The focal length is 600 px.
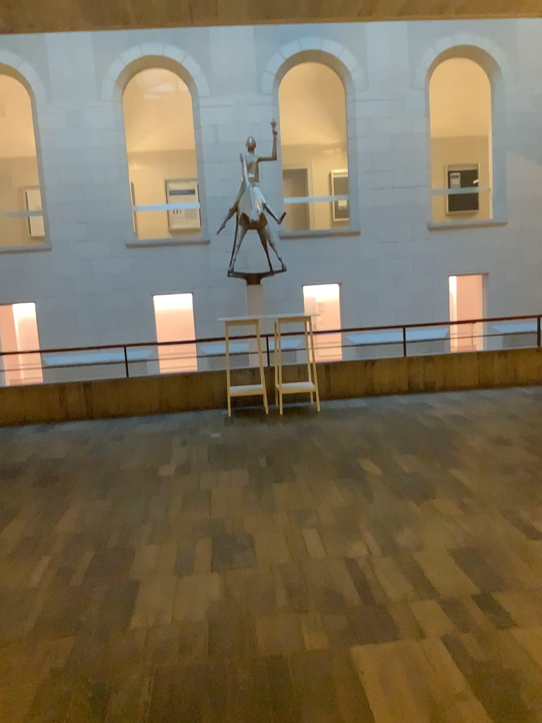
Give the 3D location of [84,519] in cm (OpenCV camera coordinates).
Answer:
(-128, 115, 416)

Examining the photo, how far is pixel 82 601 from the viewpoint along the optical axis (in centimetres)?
306

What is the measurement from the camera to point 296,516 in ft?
13.0

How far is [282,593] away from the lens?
3.03 m

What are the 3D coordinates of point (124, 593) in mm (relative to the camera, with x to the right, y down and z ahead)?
(-759, 1248, 3127)

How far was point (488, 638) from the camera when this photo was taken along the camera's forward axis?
2.56m

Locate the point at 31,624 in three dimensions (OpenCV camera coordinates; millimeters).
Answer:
(-1149, 1301, 2887)

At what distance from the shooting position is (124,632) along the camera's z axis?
2.76 metres

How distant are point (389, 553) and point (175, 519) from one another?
148cm

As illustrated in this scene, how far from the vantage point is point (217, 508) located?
422 cm

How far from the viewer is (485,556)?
10.8 ft

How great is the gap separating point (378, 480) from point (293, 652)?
86.0 inches

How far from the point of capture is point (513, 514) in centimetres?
382

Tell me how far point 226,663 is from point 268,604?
48 cm

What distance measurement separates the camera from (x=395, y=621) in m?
2.73
